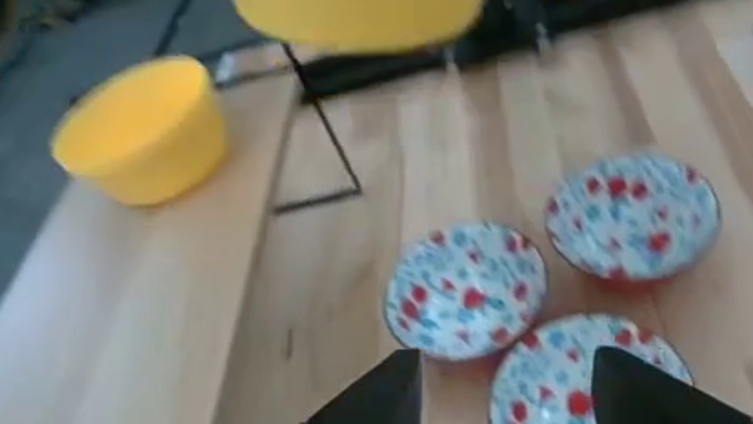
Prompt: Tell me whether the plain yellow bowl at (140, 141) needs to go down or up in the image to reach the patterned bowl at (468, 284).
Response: Down

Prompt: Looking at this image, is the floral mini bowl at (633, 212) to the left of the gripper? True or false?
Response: False

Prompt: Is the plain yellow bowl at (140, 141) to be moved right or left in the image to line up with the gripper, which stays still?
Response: Right

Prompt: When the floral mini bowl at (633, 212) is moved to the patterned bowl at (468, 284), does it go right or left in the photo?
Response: Left

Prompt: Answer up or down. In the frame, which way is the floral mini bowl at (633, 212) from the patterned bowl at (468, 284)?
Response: Up

